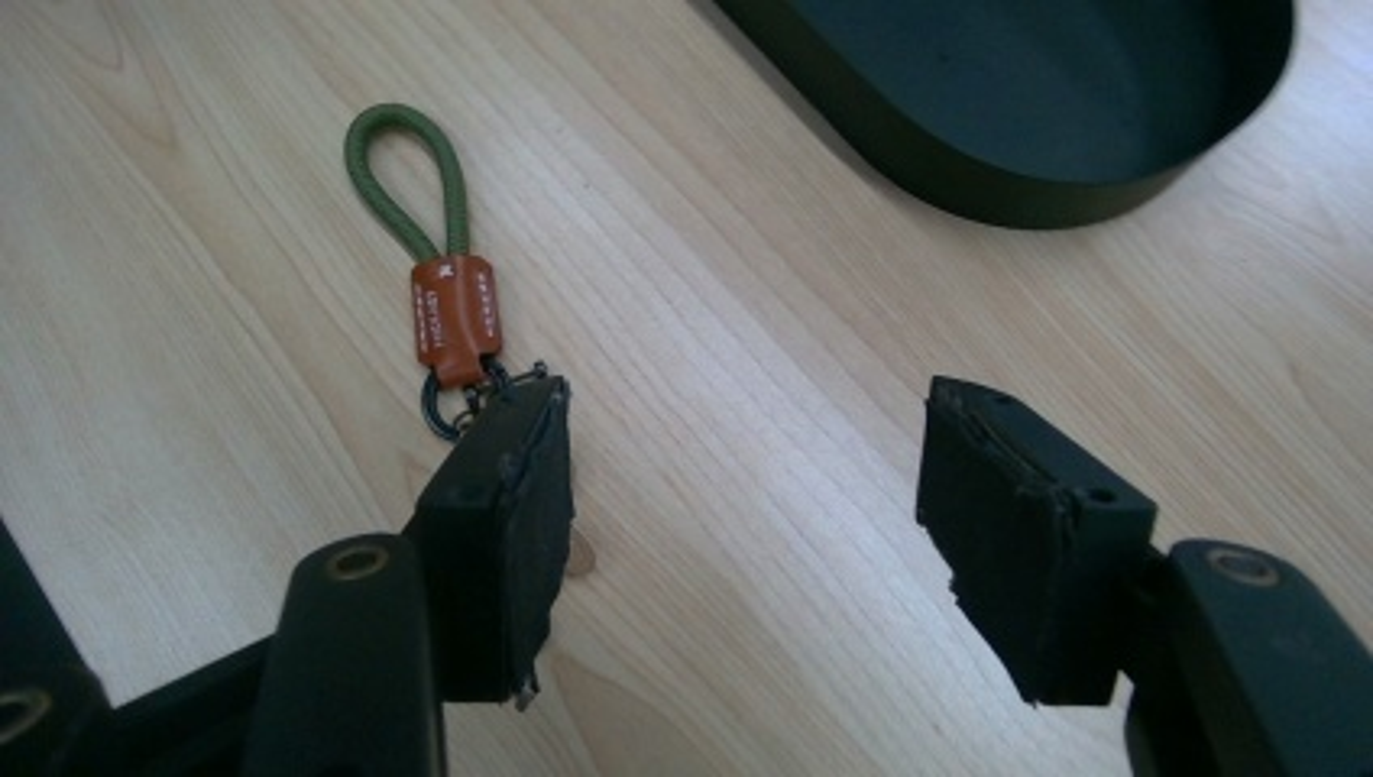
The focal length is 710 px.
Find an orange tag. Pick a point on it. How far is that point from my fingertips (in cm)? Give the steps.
Where the fingertips would meet: pixel (741, 429), depth ≈ 11.2 cm
Orange tag: pixel (451, 280), depth ≈ 21.2 cm
Forward = object depth - fingertip depth = 21.2 - 11.2 = 10.0 cm
Right of the fingertips ≈ -7.9 cm
Down from the fingertips ≈ -3.9 cm
Distance = sqrt(forward^2 + right^2 + down^2) = sqrt(10.0^2 + (-7.9)^2 + (-3.9)^2) = 13.3 cm
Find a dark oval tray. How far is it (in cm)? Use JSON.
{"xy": [1031, 108], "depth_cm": 24.6}
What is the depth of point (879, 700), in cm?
19.5
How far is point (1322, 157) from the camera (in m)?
0.24
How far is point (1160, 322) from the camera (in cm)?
22.7
